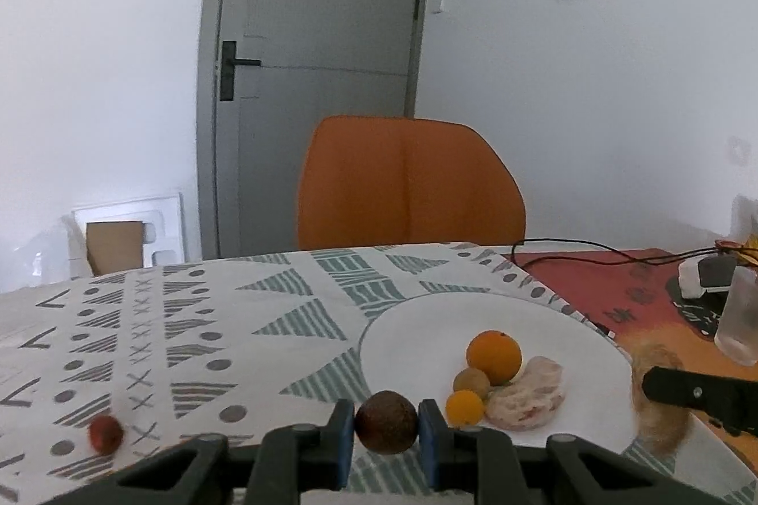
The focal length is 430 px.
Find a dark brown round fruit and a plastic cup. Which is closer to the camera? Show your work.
Dark brown round fruit: pixel (385, 421), depth ~ 13.6 cm
Plastic cup: pixel (747, 330), depth ~ 37.9 cm
Compare the depths: 13.6 < 37.9
Answer: dark brown round fruit
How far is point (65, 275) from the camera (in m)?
1.187
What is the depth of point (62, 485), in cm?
18.3
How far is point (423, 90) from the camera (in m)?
1.595
